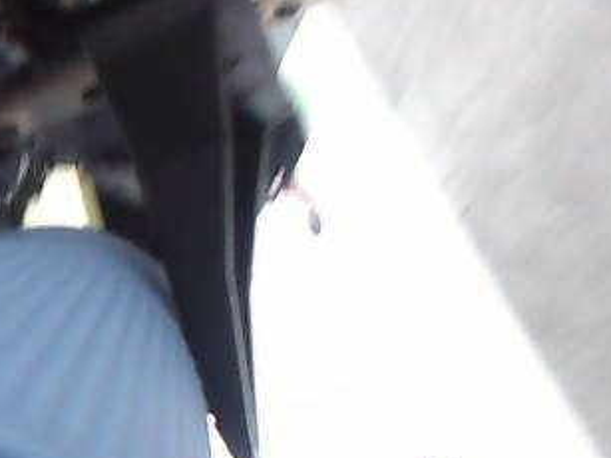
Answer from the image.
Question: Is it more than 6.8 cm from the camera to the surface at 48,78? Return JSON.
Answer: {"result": true}

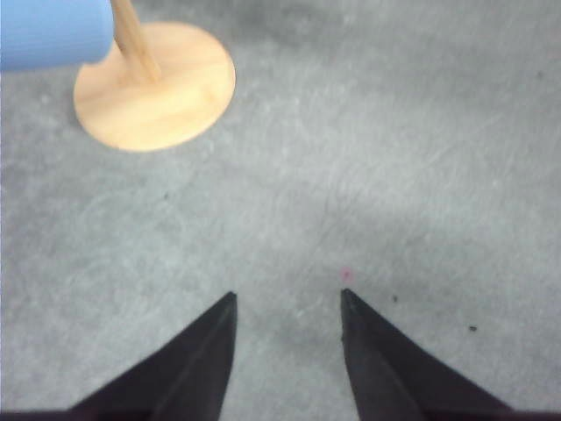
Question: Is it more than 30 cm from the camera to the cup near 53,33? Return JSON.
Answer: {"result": false}

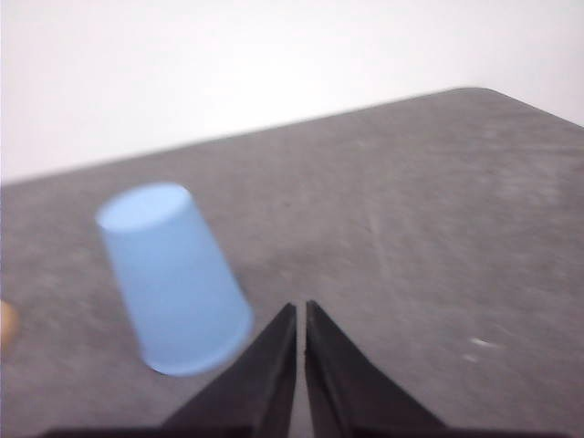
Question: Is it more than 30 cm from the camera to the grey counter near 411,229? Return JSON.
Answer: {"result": true}

